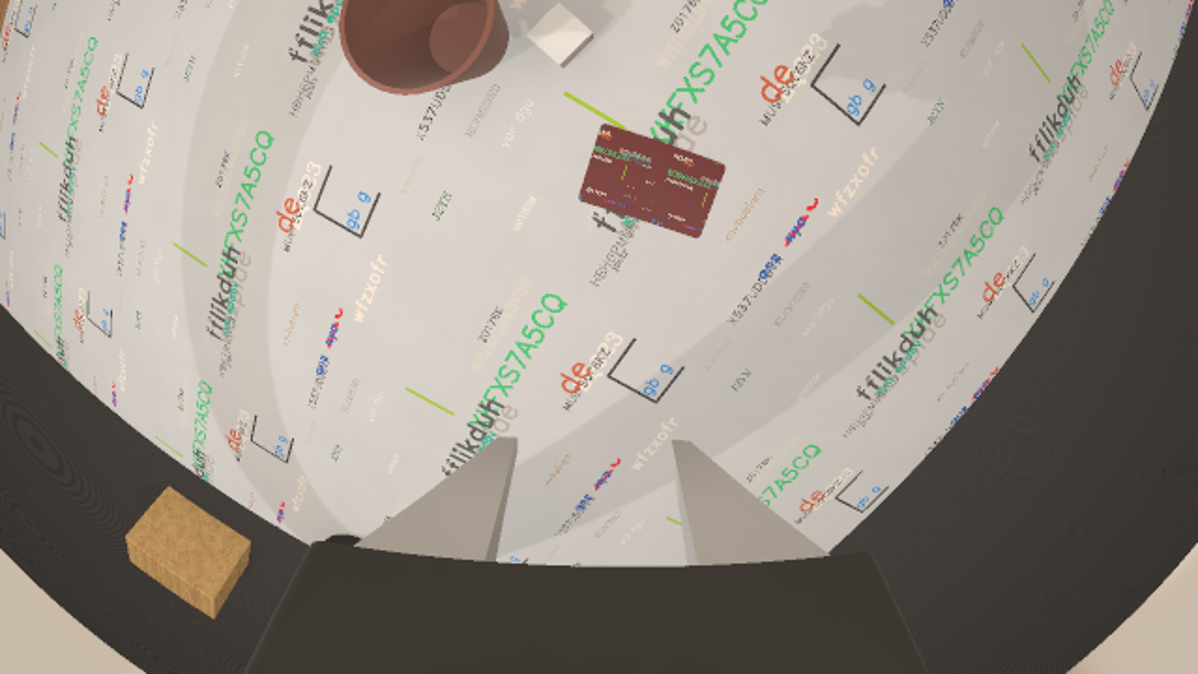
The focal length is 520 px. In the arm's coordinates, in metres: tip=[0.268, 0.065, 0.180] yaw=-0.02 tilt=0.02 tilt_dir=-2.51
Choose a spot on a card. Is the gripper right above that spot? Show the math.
Card: pixel (650, 180)
Going straight down, the gripper lands at: (603, 220)
Offset right in the image ≈ 0.030 m
Offset up in the image ≈ 0.029 m
Image right, in the arm's axes = (cos(yaw), sin(yaw)) = (cos(-0.02), sin(-0.02)) = (1.000, -0.020)
Image up, in the arm's axes = (-sin(yaw), cos(yaw)) = (0.020, 1.000)
Move = offset right × image right + offset up × image up = 0.030 × (1.000, -0.020) + 0.029 × (0.020, 1.000) = (0.031, 0.028) m
Goal = tip + move = (0.268, 0.065) + (0.031, 0.028) = (0.299, 0.093) m
Distance to move = √(0.031² + 0.028²) = 0.042 m
Lined up (within 0.02 m)? 0.042 ≥ 0.02, so no
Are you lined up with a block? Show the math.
Block: pixel (560, 34)
Going straight down, the gripper lands at: (603, 220)
Offset right in the image ≈ -0.026 m
Offset up in the image ≈ 0.119 m
Image right, in the arm's axes = (cos(yaw), sin(yaw)) = (cos(-0.02), sin(-0.02)) = (1.000, -0.020)
Image up, in the arm's axes = (-sin(yaw), cos(yaw)) = (0.020, 1.000)
Move = offset right × image right + offset up × image up = -0.026 × (1.000, -0.020) + 0.119 × (0.020, 1.000) = (-0.024, 0.120) m
Goal = tip + move = (0.268, 0.065) + (-0.024, 0.120) = (0.244, 0.185) m
Distance to move = √((-0.024)² + 0.120²) = 0.122 m
Lined up (within 0.02 m)? 0.122 ≥ 0.02, so no
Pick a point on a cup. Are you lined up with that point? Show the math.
Cup: pixel (422, 42)
Going straight down, the gripper lands at: (603, 220)
Offset right in the image ≈ -0.115 m
Offset up in the image ≈ 0.122 m
Image right, in the arm's axes = (cos(yaw), sin(yaw)) = (cos(-0.02), sin(-0.02)) = (1.000, -0.020)
Image up, in the arm's axes = (-sin(yaw), cos(yaw)) = (0.020, 1.000)
Move = offset right × image right + offset up × image up = -0.115 × (1.000, -0.020) + 0.122 × (0.020, 1.000) = (-0.113, 0.124) m
Goal = tip + move = (0.268, 0.065) + (-0.113, 0.124) = (0.155, 0.189) m
Distance to move = √((-0.113)² + 0.124²) = 0.168 m
Lined up (within 0.02 m)? 0.168 ≥ 0.02, so no
